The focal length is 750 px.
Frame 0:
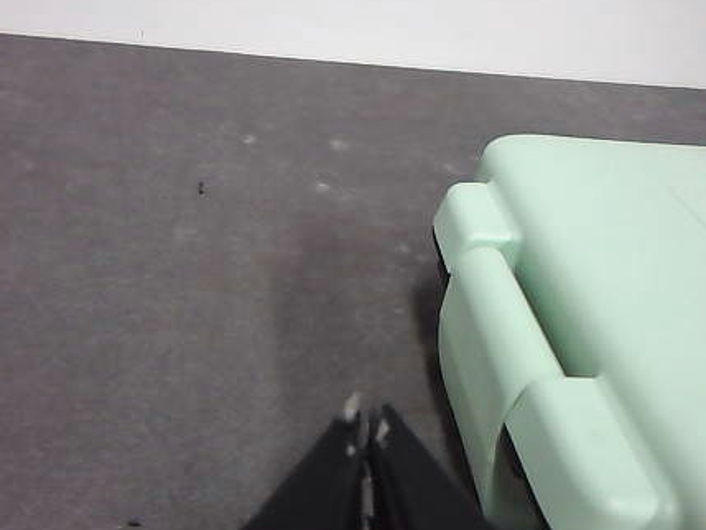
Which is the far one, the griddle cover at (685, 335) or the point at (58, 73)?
The point at (58, 73)
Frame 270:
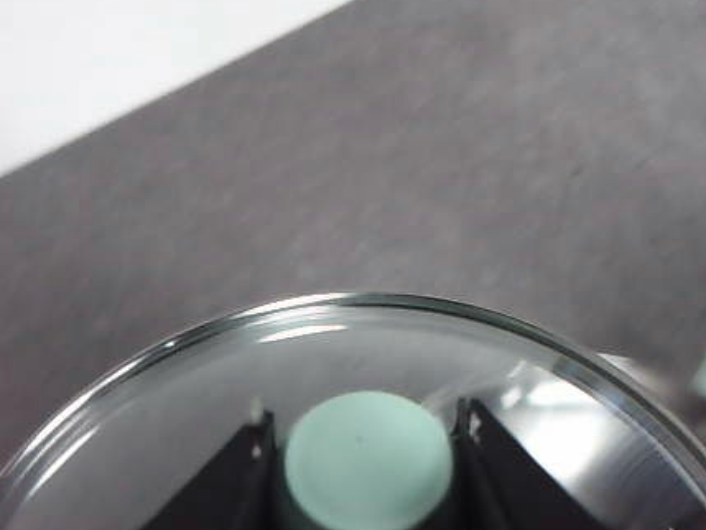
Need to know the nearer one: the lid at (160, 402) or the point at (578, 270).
The lid at (160, 402)
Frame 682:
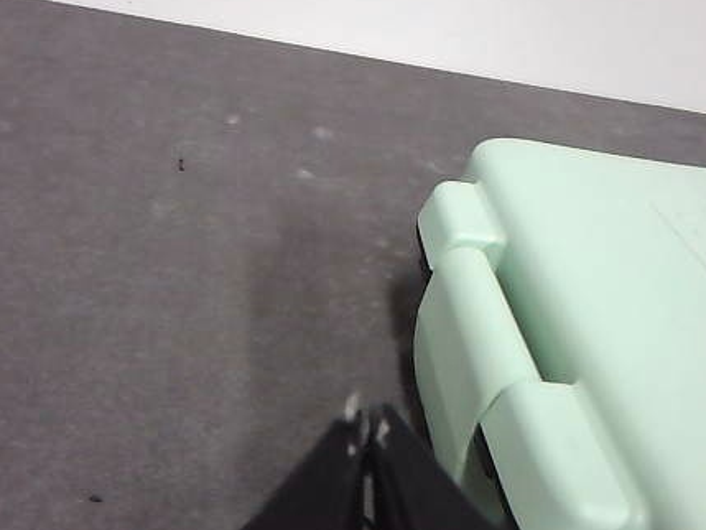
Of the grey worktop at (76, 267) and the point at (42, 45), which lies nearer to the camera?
The grey worktop at (76, 267)
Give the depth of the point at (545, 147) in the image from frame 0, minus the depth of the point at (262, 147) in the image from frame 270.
-22.3 centimeters
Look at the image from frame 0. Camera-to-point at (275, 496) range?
9.1 centimeters
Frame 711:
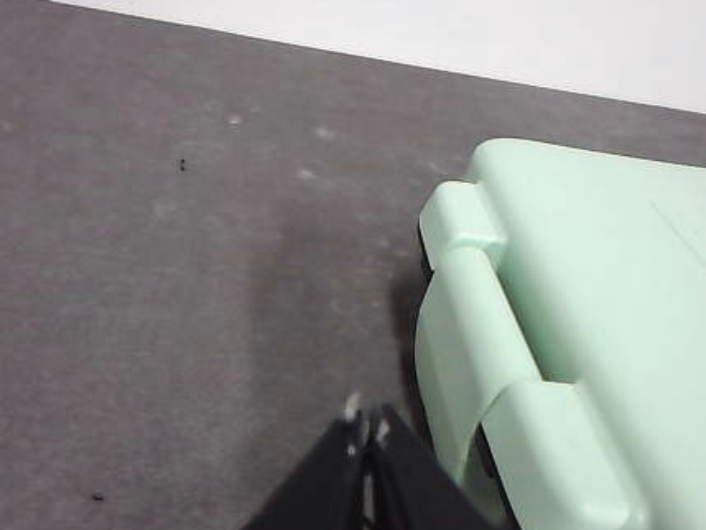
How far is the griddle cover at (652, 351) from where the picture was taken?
22.3 centimeters
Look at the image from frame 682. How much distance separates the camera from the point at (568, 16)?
70.6 centimeters
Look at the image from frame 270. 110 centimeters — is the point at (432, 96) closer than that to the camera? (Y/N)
Y
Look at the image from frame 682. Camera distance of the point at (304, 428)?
29.0 centimeters
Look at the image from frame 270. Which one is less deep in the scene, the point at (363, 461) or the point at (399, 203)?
The point at (363, 461)
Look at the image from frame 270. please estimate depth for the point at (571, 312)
45.6 centimeters
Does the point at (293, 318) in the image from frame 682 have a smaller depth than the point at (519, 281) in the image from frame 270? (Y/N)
Y
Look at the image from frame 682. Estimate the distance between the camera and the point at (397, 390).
31.9 centimeters
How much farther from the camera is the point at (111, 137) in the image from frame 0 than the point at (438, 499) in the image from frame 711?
41.0 centimeters
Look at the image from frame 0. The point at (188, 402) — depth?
30.0 centimeters
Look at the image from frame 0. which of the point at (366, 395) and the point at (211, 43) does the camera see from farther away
The point at (211, 43)
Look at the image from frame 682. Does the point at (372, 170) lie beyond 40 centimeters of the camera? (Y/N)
Y
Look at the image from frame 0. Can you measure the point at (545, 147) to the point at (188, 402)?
19.0 centimeters
